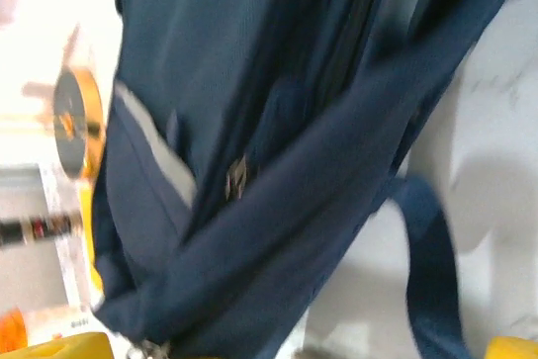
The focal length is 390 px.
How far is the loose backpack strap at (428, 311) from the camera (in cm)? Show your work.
Real span ≈ 2.4 cm
Endpoints: (408, 317), (458, 305)
Span in the image = sqrt((458 - 408)^2 + (317 - 305)^2) = 51 px
Distance from the camera = focal length * real span / span in the image = 390 * 2.4 / 51 = 18.4 cm
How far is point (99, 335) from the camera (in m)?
0.09
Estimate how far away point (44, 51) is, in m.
0.55
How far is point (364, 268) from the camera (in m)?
0.22
